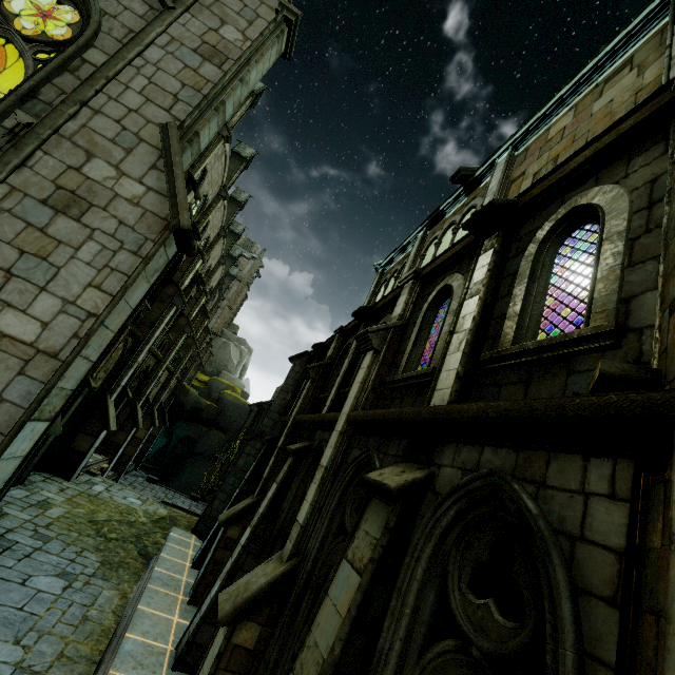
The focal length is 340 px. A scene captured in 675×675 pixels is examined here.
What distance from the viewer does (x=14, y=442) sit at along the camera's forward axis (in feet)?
16.3

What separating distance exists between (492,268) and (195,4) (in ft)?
29.5

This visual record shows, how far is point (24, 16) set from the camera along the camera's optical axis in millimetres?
8125

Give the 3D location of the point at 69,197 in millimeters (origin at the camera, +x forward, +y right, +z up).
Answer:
(5895, -4688, 2441)

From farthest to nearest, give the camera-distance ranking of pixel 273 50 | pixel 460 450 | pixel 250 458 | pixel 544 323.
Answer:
1. pixel 250 458
2. pixel 273 50
3. pixel 544 323
4. pixel 460 450

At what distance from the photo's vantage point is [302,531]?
18.5 feet

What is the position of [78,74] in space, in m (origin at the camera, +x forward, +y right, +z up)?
(6.56, -5.03, 5.11)

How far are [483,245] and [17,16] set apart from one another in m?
9.93

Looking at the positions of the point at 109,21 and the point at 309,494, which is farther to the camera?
the point at 109,21

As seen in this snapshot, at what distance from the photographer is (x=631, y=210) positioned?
328 cm

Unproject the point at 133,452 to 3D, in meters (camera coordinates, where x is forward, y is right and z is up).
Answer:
(25.41, -15.36, -8.69)

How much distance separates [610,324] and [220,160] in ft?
85.8

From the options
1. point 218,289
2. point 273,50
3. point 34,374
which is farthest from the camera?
point 218,289

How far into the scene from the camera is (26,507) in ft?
34.9

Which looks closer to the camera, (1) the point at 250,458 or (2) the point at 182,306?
(1) the point at 250,458

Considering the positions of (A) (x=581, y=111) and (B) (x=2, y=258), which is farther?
(A) (x=581, y=111)

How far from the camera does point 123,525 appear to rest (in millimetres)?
12242

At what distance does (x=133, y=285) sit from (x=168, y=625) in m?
7.70

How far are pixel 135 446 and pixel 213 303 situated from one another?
996 inches

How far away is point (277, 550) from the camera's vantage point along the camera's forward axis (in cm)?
724

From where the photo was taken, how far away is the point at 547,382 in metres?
3.17

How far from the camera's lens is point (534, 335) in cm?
382

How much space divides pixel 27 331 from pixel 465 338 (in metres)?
6.58
